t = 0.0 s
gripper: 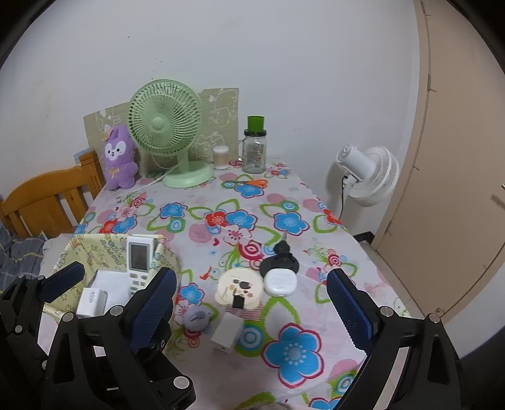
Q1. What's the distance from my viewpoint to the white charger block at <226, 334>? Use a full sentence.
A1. Looking through the camera, the white charger block at <226, 334> is about 0.202 metres away.

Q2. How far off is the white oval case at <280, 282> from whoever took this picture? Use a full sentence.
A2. From the viewpoint of this photo, the white oval case at <280, 282> is 0.282 metres away.

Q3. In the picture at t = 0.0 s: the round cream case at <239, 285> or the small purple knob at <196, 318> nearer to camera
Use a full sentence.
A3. Depth-wise, of the round cream case at <239, 285> and the small purple knob at <196, 318>, the nearer is the small purple knob.

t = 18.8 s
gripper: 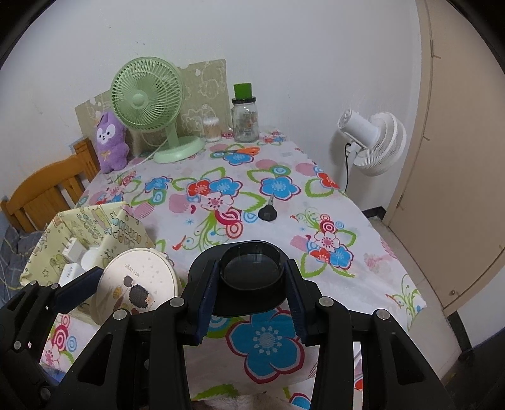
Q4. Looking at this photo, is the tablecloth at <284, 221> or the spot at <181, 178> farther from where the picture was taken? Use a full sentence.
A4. Of the two, the tablecloth at <284, 221> and the spot at <181, 178>, the farther is the spot at <181, 178>.

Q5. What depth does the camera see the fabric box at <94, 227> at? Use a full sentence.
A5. Judging by eye, the fabric box at <94, 227> is 0.241 metres from the camera.

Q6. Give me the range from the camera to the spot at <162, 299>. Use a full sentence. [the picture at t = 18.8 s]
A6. In camera coordinates, the spot at <162, 299> has a depth of 0.106 metres.

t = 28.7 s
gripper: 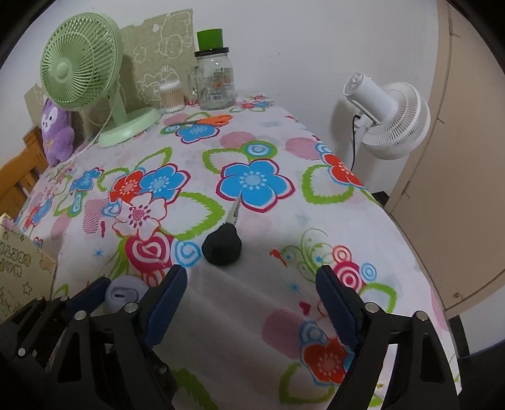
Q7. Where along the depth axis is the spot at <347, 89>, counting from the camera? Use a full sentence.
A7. From where the picture was taken, the spot at <347, 89> is about 0.425 metres away.

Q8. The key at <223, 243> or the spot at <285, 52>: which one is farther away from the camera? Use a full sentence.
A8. Of the pair the key at <223, 243> and the spot at <285, 52>, the one farther out is the spot at <285, 52>.

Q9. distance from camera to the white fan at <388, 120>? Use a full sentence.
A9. Relative to the camera, the white fan at <388, 120> sits at a depth of 0.405 metres.

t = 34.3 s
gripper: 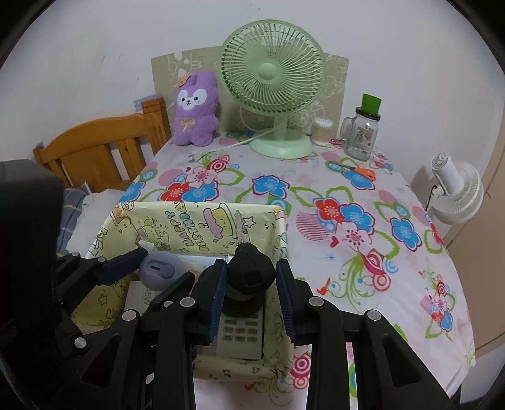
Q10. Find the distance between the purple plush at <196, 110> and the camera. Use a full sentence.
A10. Measured from the camera, the purple plush at <196, 110> is 0.442 metres away.

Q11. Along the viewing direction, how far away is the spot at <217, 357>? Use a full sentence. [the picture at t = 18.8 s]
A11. The estimated depth of the spot at <217, 357> from the camera is 0.165 metres.

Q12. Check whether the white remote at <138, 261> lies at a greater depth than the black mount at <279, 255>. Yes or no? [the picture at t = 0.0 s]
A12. no

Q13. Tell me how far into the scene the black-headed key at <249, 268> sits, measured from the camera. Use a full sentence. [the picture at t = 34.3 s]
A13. The black-headed key at <249, 268> lies at roughly 0.117 metres from the camera.

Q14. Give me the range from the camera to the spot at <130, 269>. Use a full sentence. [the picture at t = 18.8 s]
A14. The depth of the spot at <130, 269> is 0.118 metres.

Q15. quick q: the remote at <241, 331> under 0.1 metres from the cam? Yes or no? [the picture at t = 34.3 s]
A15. no

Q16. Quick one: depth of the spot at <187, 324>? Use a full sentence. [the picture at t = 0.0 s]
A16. The spot at <187, 324> appears at a camera distance of 0.234 metres.

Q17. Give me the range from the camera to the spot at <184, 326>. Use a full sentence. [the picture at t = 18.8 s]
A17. The depth at the spot at <184, 326> is 0.067 metres.

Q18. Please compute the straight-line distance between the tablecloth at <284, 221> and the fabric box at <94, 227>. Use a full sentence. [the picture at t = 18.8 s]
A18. The direct distance between the tablecloth at <284, 221> and the fabric box at <94, 227> works out to 0.315 metres.

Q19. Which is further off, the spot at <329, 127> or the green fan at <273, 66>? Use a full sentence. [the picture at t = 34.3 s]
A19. Of the spot at <329, 127> and the green fan at <273, 66>, the one farther from the camera is the spot at <329, 127>.

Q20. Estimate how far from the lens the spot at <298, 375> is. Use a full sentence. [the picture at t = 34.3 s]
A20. The image puts the spot at <298, 375> at a depth of 0.150 metres.

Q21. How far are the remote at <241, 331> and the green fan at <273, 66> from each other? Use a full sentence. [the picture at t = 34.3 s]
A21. The 3D distance between the remote at <241, 331> and the green fan at <273, 66> comes to 0.395 metres.

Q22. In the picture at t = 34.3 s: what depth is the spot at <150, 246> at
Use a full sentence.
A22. The range from the camera to the spot at <150, 246> is 0.208 metres.

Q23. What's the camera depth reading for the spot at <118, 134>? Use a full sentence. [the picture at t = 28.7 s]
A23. The distance from the camera to the spot at <118, 134> is 0.315 metres.

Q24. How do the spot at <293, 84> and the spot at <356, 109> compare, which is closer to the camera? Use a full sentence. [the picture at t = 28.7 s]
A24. Of the spot at <293, 84> and the spot at <356, 109>, nearest the camera position is the spot at <293, 84>.

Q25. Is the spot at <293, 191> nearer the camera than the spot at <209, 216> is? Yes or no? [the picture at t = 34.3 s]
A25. no

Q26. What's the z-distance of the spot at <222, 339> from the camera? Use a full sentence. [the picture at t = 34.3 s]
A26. Measured from the camera, the spot at <222, 339> is 0.158 metres away.

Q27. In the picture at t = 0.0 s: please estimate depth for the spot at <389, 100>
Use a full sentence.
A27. The image puts the spot at <389, 100> at a depth of 0.684 metres.

